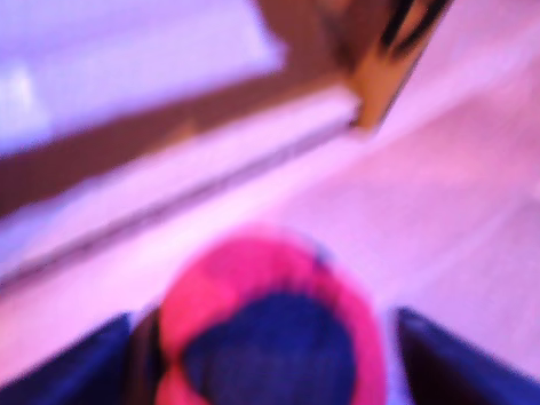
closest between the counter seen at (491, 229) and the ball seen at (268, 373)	The ball.
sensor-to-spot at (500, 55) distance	24 cm.
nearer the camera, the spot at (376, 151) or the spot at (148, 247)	The spot at (148, 247).
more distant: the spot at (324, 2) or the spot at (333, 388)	The spot at (324, 2).
